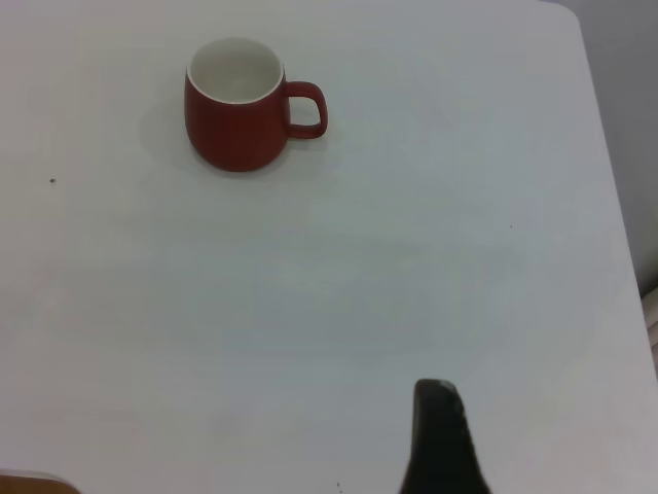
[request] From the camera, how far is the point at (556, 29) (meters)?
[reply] about 0.701 m
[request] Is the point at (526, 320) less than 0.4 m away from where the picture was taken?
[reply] no
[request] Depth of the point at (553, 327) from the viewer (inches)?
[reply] about 20.5 in
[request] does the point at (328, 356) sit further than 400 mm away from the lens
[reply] yes
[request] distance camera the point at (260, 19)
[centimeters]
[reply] about 67.1 cm
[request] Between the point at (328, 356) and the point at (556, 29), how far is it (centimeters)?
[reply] about 46.6 cm
